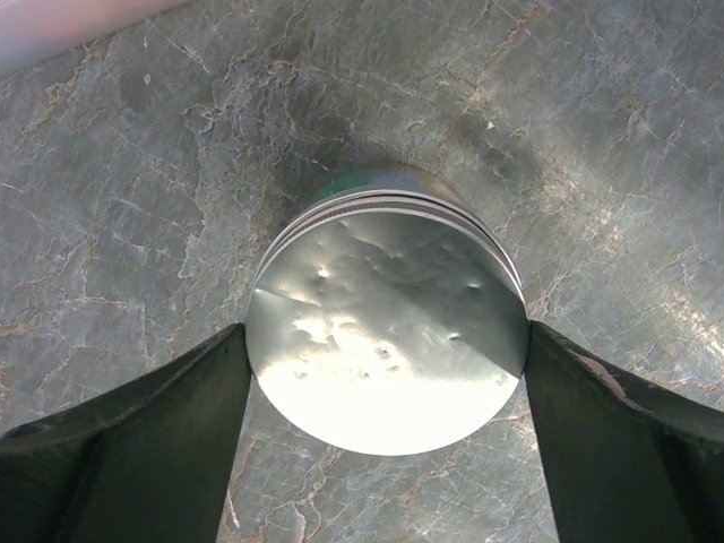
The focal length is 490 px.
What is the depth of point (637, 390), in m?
0.093
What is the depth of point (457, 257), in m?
0.131
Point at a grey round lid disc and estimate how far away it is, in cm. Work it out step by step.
Pixel: (387, 325)
Edge pixels: (247, 333), (527, 333)
Span in pixels = 527 - 247 = 280 px
True span ~ 8.0 cm
Depth = focal length * true span / span in pixels = 490 * 8.0 / 280 = 14.0 cm
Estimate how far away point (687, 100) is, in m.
0.190
